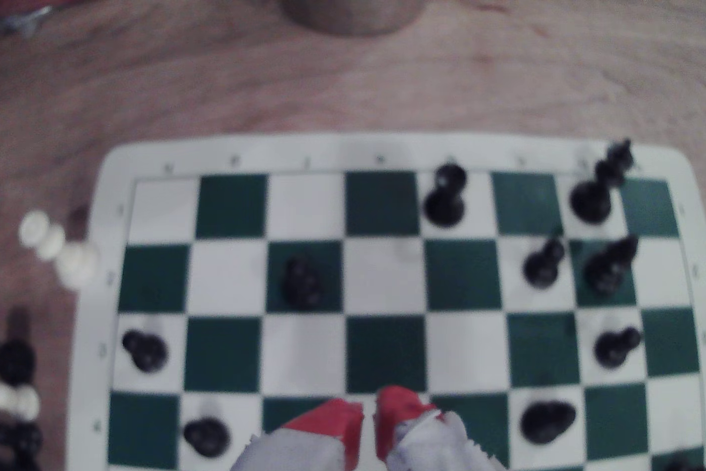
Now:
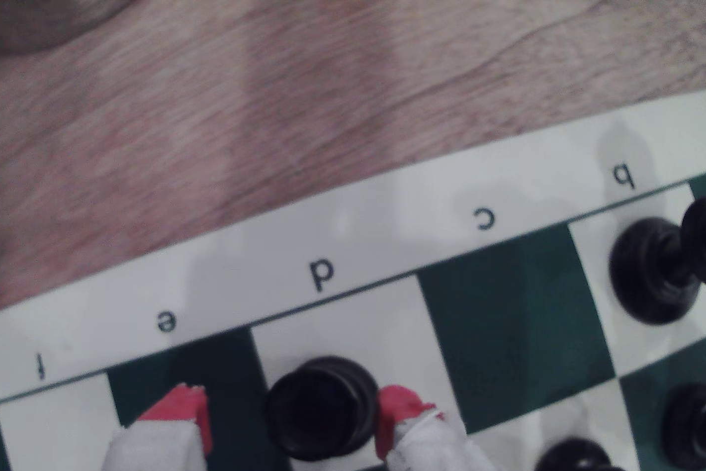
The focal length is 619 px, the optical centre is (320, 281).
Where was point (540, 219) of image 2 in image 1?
[543, 169]
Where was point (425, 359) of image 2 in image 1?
[485, 203]
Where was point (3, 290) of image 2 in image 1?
[292, 128]
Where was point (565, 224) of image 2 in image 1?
[553, 174]
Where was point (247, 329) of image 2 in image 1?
[415, 172]
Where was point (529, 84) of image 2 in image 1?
[552, 121]
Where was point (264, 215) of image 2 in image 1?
[432, 134]
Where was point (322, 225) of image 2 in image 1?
[455, 145]
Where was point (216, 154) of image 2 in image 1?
[416, 107]
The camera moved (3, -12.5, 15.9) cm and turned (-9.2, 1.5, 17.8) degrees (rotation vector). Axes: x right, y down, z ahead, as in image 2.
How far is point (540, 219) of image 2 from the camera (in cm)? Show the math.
Match in image 1: (543, 169)
Lens distortion: too large to triangulate
Depth by eye ≈ 13.1 cm
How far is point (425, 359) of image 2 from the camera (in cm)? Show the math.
Match in image 1: (485, 203)
Lens distortion: too large to triangulate
Depth by eye ≈ 12.9 cm
